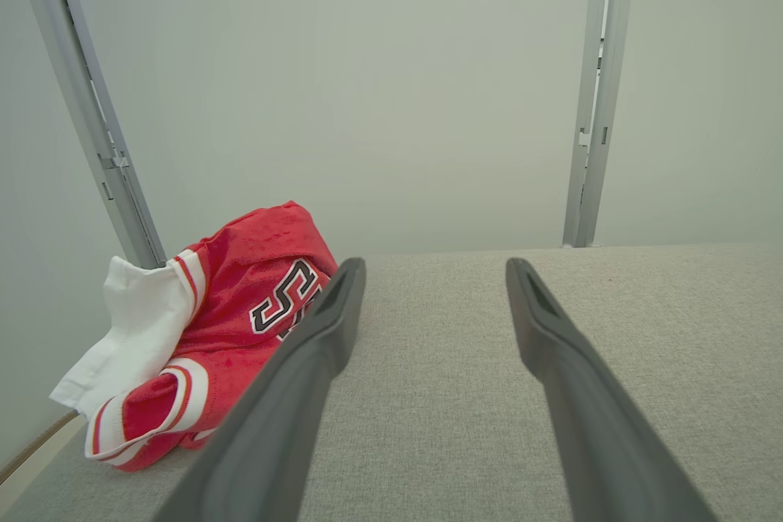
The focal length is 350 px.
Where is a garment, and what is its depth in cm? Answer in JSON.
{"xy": [210, 325], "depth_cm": 27.6}
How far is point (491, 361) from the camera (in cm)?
30.3
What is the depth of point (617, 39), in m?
0.652
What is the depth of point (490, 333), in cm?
33.4
